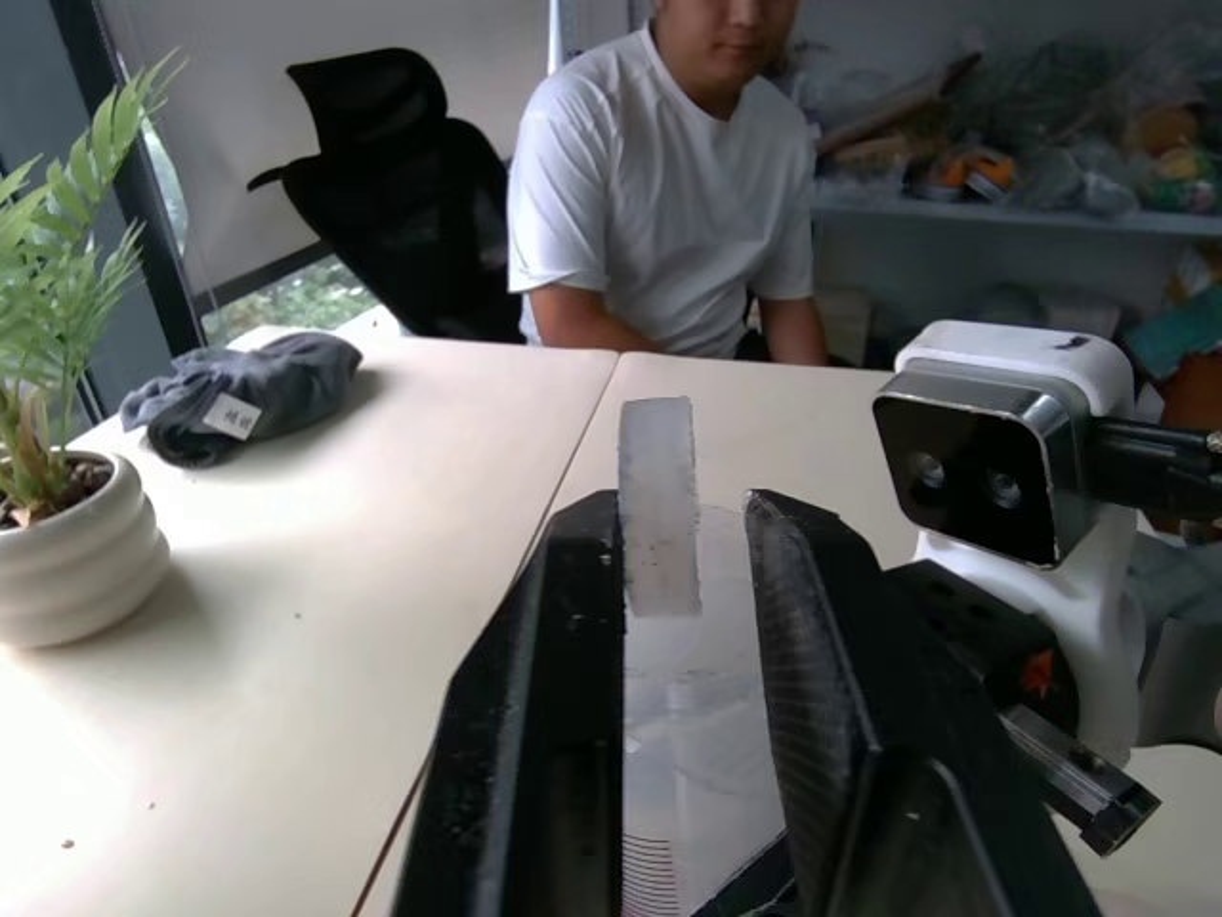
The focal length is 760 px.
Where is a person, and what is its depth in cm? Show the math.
Position in the image: (659, 191)
Edges: (508, 183), (812, 183)
Size in the image = 812 - 508 = 304 px
Physical size ≈ 39.6 cm
Depth = focal length · physical size / size in the image = 760 · 39.6 / 304 = 99.0 cm
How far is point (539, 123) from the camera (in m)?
0.87
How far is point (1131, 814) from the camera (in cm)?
12.7
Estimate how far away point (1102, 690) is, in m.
0.18
